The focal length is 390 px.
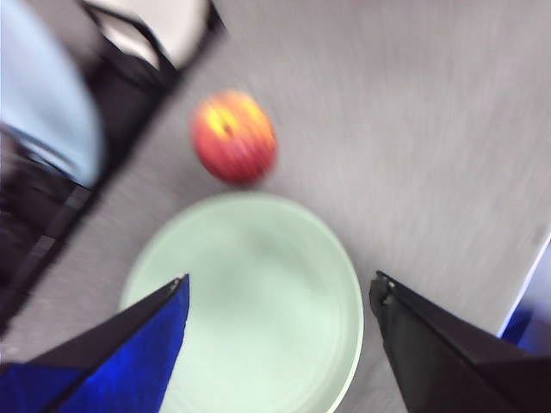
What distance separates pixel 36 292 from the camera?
398mm

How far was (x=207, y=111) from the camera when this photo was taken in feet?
1.10

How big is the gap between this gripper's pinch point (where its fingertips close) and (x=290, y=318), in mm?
197

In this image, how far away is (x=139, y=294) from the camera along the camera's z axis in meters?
0.34

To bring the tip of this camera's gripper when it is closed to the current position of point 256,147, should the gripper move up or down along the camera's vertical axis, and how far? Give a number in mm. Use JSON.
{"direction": "up", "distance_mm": 78}

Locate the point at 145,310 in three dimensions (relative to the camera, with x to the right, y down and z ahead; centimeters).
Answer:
(-3.6, 2.7, 10.3)

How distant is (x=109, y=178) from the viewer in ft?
1.34

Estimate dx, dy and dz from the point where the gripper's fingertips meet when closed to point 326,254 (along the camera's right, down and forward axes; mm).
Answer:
(37, 12, 190)

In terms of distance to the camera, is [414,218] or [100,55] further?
[100,55]

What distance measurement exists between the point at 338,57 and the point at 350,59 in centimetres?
1.3

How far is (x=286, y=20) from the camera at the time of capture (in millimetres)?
431

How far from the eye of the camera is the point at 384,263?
32.0 cm

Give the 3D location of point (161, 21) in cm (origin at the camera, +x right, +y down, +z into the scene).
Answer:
(-12.1, -18.7, 39.6)

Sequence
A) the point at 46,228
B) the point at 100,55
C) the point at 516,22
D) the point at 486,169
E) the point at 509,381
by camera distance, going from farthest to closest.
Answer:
the point at 100,55, the point at 46,228, the point at 516,22, the point at 486,169, the point at 509,381

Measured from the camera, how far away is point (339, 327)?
0.30 metres

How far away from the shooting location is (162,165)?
409 millimetres

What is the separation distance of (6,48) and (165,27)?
0.14 meters

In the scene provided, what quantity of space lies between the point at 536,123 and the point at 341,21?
213 mm

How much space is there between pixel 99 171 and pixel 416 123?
12.20 inches

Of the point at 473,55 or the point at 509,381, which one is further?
the point at 473,55

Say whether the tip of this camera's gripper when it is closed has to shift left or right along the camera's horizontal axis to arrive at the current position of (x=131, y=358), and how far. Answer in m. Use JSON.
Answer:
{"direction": "left", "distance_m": 0.035}

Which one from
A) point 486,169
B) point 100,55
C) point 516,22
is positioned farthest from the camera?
point 100,55

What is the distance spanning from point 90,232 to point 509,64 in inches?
16.99

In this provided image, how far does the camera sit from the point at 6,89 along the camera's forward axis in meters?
0.40

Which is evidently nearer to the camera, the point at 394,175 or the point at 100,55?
the point at 394,175

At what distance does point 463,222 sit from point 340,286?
11.2 centimetres

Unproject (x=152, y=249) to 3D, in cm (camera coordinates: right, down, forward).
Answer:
(-11.4, 3.7, 34.6)
